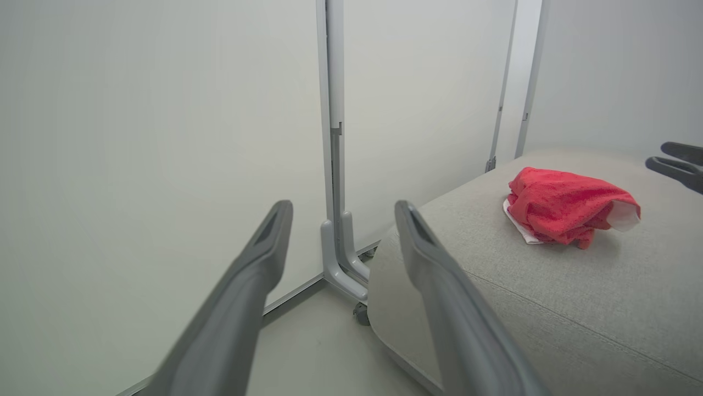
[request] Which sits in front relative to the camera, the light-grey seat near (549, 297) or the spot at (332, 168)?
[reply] The light-grey seat near (549, 297).
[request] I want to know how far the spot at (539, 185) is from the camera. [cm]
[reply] 39.2 cm.
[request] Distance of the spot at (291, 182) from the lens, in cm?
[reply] 64.3 cm.
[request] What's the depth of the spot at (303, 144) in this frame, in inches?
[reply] 25.2 in.
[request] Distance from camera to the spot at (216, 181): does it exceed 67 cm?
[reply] No.
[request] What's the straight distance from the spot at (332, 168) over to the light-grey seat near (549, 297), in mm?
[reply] 543 mm.
